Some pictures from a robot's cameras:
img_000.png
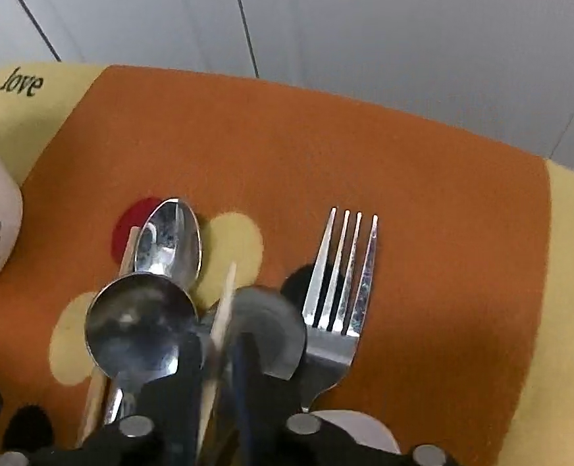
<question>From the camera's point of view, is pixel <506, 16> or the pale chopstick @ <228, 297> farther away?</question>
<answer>pixel <506, 16></answer>
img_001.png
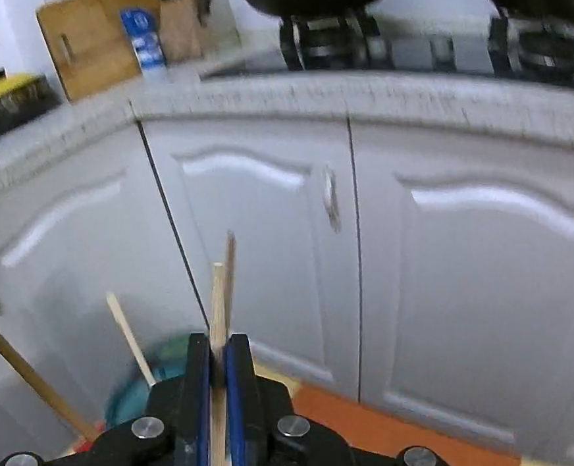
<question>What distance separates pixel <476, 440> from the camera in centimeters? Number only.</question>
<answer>73.2</answer>
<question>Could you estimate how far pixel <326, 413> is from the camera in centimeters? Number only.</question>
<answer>40.0</answer>
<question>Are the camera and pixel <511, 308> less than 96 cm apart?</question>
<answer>Yep.</answer>
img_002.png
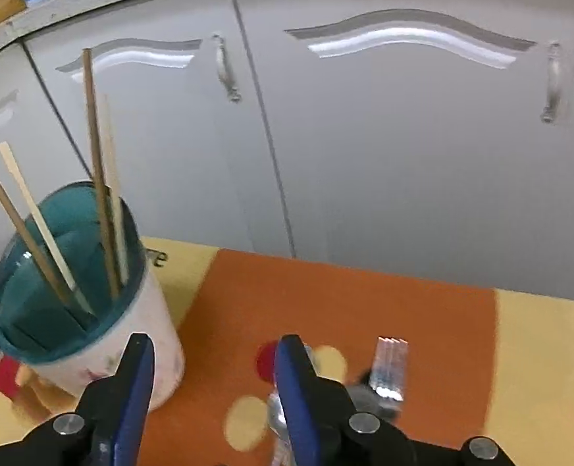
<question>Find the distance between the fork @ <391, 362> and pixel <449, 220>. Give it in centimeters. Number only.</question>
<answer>41.1</answer>
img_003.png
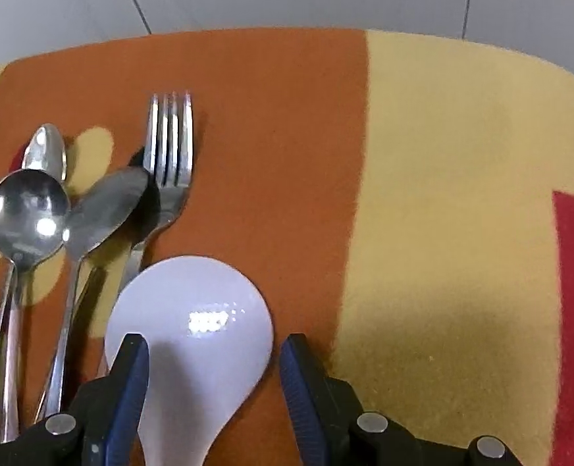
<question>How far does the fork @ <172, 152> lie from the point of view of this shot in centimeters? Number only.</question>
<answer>16.5</answer>
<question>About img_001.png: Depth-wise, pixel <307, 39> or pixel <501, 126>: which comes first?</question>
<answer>pixel <501, 126></answer>
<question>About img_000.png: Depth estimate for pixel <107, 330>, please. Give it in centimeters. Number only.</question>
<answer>12.1</answer>
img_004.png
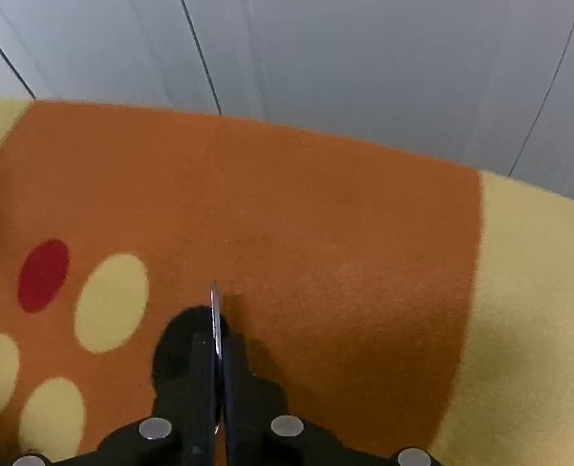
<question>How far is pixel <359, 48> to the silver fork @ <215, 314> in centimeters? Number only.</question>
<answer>40.2</answer>
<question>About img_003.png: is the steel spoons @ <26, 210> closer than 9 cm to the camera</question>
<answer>Nope.</answer>
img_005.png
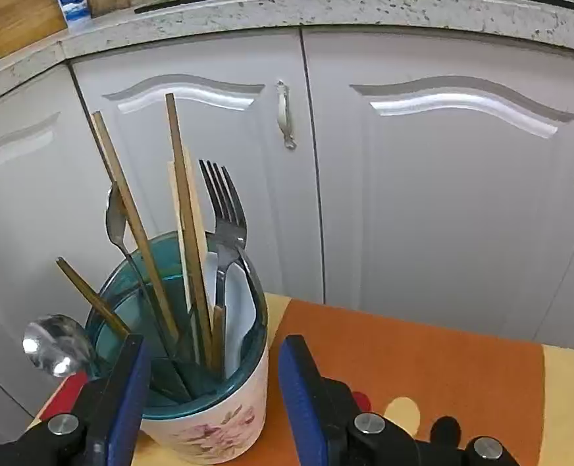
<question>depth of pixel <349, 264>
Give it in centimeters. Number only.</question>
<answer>73.8</answer>
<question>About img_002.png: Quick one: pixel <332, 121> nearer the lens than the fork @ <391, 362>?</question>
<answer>Nope.</answer>
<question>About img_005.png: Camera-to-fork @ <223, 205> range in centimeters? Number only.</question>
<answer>22.0</answer>
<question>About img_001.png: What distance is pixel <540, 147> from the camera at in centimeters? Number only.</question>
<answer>41.5</answer>
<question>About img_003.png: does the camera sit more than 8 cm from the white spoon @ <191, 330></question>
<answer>Yep.</answer>
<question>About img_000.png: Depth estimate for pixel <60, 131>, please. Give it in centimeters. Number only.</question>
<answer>20.9</answer>
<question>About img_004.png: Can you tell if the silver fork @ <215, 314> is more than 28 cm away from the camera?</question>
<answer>Nope.</answer>
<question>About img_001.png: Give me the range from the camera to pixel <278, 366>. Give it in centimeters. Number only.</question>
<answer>99.4</answer>
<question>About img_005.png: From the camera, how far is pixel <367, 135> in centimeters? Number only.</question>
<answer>56.7</answer>
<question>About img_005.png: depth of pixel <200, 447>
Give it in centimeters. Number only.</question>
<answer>23.8</answer>
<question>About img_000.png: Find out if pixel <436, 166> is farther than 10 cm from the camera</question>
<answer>Yep.</answer>
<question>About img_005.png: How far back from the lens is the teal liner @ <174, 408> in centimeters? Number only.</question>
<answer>20.2</answer>
